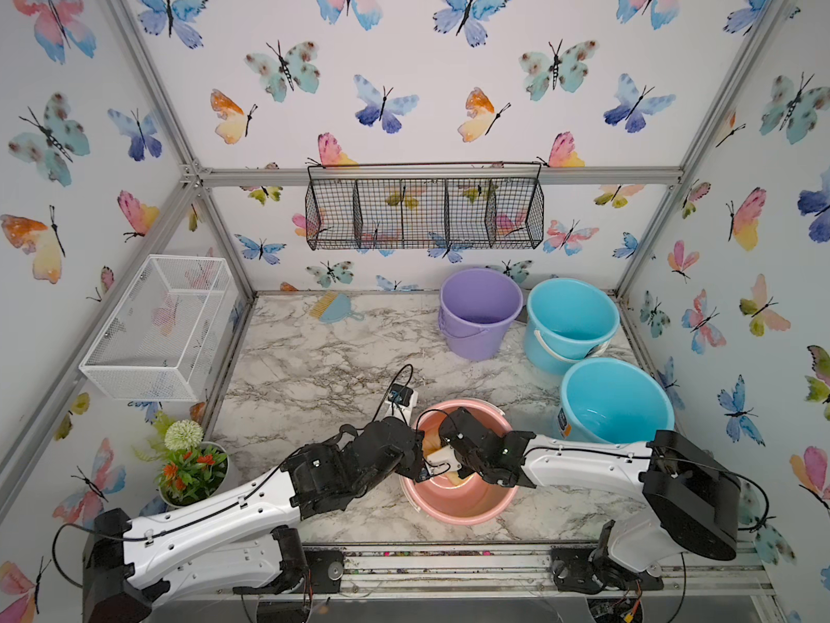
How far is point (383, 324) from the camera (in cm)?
116.0
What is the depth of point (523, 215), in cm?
100.9
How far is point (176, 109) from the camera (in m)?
0.853
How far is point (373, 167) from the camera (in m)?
0.950
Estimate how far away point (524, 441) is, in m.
0.619
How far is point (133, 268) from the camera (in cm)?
72.9
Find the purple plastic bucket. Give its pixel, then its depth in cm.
(478, 310), 96.4 cm
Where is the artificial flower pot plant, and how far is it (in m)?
(192, 464), 0.718 m
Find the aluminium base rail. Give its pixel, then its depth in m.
(471, 570), 0.768 m
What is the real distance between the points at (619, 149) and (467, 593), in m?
1.009
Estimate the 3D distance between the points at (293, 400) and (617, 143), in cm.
99.7
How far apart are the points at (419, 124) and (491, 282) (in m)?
0.412
